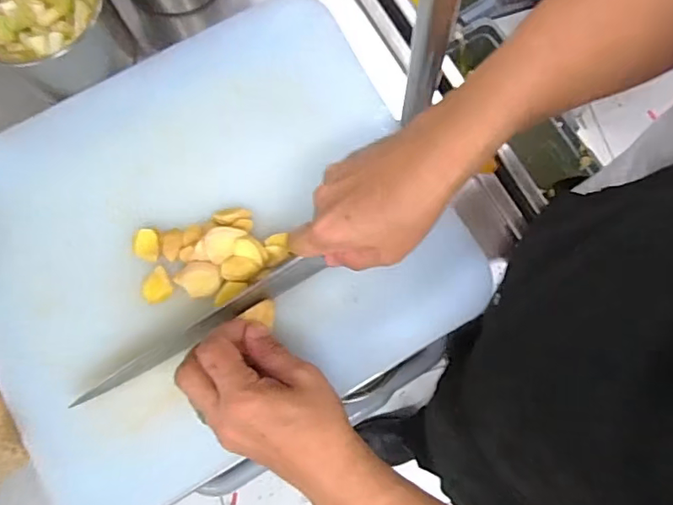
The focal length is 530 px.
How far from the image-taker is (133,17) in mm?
548

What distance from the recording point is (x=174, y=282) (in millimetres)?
438

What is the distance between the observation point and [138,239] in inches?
17.33

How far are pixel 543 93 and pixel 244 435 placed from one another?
289 millimetres

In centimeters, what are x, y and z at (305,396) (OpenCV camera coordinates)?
(-2.0, 9.6, 34.9)

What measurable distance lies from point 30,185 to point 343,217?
0.912 ft

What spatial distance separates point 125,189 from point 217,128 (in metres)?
0.093

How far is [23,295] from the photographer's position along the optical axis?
447mm

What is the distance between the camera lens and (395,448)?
1191mm

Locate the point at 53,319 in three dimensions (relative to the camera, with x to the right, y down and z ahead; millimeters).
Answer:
(-231, 56, 444)

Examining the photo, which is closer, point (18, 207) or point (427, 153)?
point (427, 153)

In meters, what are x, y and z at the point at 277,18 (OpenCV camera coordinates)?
(-0.052, -0.212, 0.495)

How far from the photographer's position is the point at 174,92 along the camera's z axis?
47.2 centimetres

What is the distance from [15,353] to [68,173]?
153mm

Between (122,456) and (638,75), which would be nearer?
(638,75)

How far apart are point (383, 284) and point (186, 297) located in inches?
6.39

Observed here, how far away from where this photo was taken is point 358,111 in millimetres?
466

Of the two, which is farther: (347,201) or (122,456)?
(122,456)

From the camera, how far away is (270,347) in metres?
0.383

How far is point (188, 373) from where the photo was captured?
361mm

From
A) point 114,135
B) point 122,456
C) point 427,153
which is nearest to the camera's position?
point 427,153

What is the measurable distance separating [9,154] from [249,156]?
0.196 metres

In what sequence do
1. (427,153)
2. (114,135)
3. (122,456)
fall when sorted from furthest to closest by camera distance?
1. (114,135)
2. (122,456)
3. (427,153)
